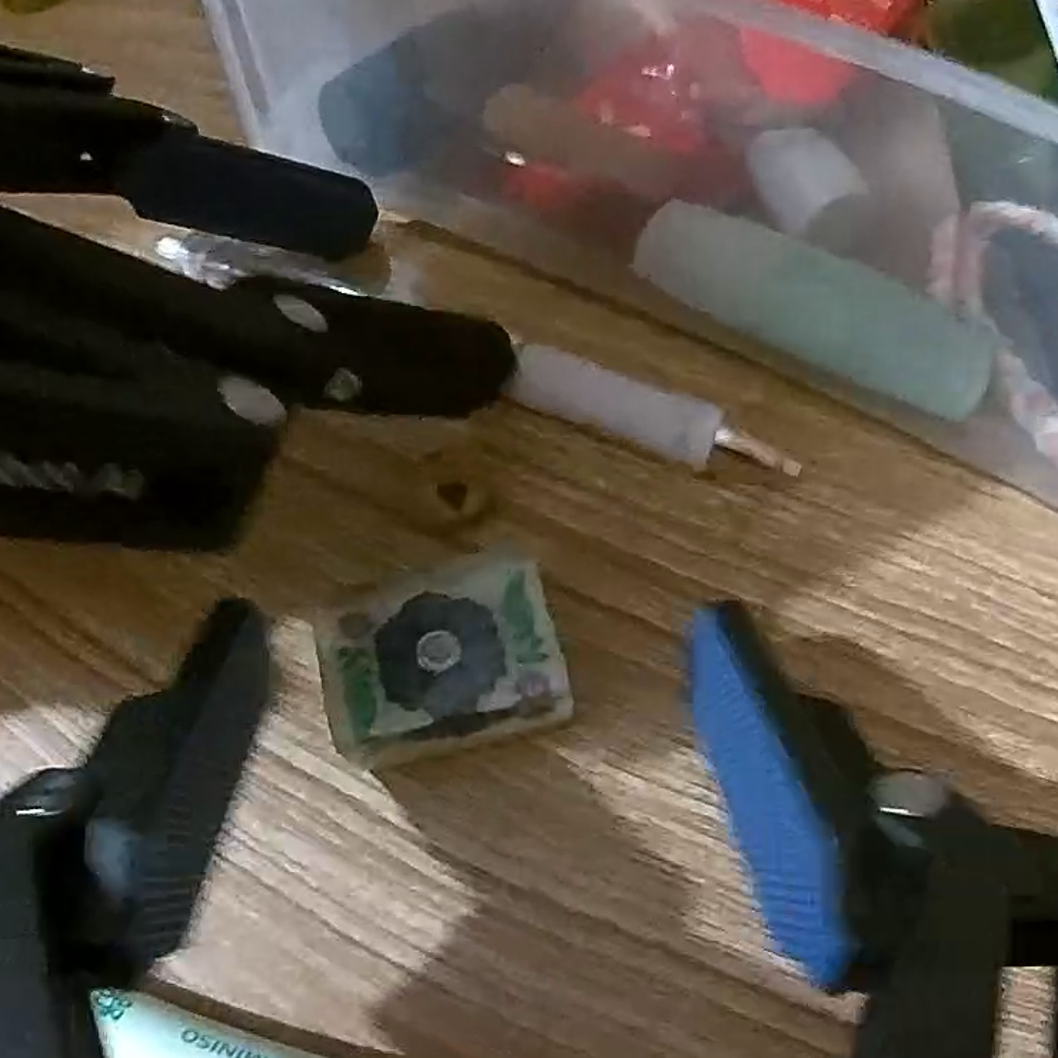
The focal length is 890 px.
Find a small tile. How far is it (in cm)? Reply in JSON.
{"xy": [446, 678], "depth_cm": 12.0}
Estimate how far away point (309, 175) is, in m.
0.176
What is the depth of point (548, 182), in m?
0.160
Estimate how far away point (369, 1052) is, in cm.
9.8
